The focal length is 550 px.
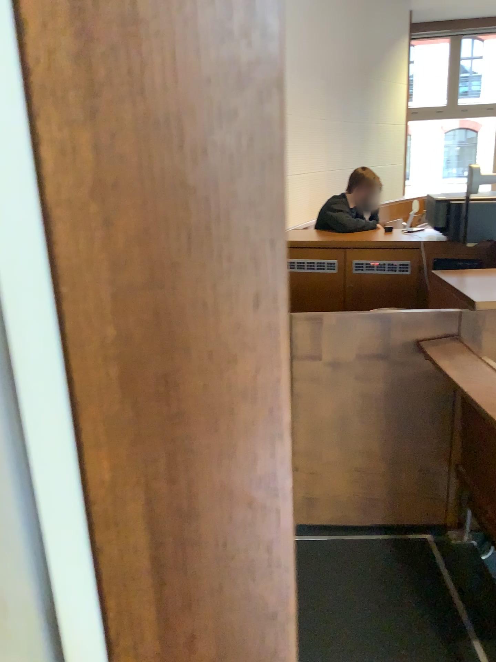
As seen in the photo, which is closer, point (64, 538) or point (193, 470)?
point (193, 470)

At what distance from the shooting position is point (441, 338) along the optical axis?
1858 mm

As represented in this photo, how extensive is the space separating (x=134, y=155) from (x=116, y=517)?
0.19m

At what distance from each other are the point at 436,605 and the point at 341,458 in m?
0.55

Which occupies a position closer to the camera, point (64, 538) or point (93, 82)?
point (93, 82)

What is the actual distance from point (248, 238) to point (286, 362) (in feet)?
0.84

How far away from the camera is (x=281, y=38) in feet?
0.81

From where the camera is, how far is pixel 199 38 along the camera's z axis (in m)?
0.23

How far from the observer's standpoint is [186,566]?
1.00 feet

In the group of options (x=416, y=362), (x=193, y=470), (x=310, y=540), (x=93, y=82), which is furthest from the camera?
(x=310, y=540)

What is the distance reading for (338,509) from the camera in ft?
6.91

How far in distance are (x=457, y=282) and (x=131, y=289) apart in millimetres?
2135

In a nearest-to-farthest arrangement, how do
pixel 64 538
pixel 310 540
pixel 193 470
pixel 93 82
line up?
pixel 93 82
pixel 193 470
pixel 64 538
pixel 310 540

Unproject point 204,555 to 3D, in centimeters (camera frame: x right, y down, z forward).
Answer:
(-2, 13, 31)

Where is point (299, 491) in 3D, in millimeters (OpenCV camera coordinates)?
(202, 641, 2107)

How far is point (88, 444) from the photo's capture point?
0.29 meters

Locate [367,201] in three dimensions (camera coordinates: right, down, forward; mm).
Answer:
(838, -852, 3844)

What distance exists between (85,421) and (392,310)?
1.73 meters

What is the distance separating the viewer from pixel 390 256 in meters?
3.20

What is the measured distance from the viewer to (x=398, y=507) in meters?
2.09

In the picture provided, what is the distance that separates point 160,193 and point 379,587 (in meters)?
1.87

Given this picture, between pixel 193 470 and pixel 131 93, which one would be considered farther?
pixel 193 470

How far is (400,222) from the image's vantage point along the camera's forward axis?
137 inches
